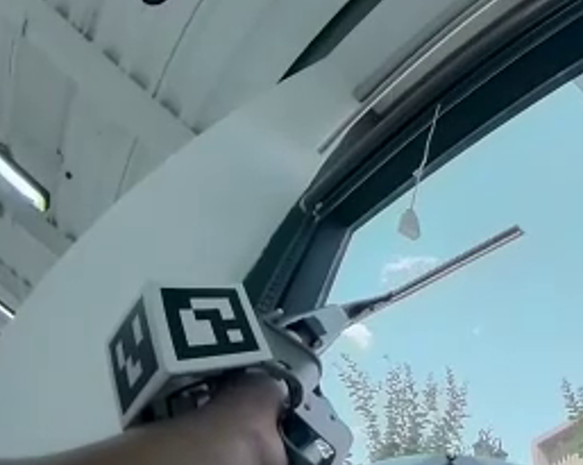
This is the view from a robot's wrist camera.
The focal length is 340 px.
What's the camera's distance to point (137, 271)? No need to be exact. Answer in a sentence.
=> Looking through the camera, point (137, 271) is about 539 millimetres away.
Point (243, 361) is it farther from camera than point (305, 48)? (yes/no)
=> no
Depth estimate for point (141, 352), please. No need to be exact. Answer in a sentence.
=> Point (141, 352) has a depth from the camera of 198 millimetres.
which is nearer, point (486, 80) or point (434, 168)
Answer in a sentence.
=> Between point (486, 80) and point (434, 168), the one that comes first in depth is point (486, 80).
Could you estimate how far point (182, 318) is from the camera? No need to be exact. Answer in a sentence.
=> Measured from the camera, point (182, 318) is 208 millimetres away.
